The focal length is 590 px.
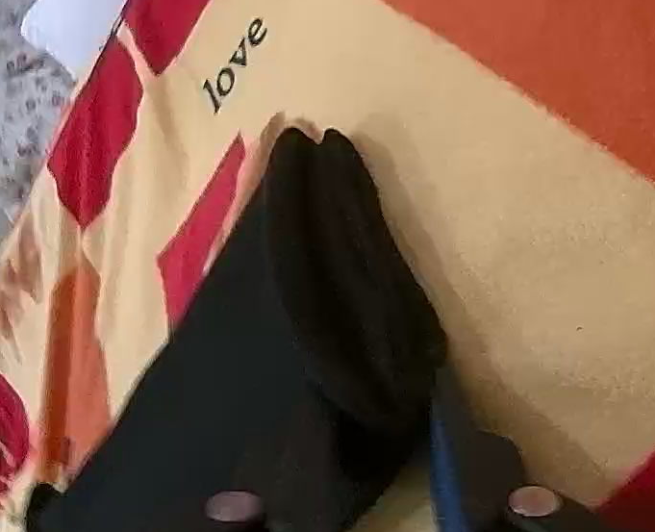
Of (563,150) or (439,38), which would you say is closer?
(563,150)

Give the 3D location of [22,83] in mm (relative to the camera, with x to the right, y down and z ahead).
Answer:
(-593, -342, 998)

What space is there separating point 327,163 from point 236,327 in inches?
2.23

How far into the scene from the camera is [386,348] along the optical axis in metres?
0.127

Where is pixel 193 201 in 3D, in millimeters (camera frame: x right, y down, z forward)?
(-70, -33, 305)

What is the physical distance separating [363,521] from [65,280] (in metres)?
0.346

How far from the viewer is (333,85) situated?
21.6 cm

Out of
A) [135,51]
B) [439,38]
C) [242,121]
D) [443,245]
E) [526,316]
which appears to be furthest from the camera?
[135,51]

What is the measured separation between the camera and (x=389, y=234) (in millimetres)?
156

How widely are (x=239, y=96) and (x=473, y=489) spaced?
0.828ft

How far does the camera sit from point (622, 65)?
10.5cm

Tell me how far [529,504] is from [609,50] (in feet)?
0.300

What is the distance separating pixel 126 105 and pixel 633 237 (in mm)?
348

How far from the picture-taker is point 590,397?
0.094 meters

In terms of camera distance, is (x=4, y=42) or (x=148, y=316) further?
(x=4, y=42)

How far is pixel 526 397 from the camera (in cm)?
10.7

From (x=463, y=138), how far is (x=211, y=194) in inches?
6.75

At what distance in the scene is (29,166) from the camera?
1.076m

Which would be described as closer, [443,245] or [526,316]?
[526,316]

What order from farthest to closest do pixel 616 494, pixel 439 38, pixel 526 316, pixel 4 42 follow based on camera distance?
pixel 4 42 > pixel 439 38 > pixel 526 316 > pixel 616 494

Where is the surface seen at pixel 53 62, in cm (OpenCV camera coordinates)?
(-51.5, -37.0, 97.3)

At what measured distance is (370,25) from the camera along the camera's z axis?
0.201 meters

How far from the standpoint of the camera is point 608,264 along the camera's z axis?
98mm
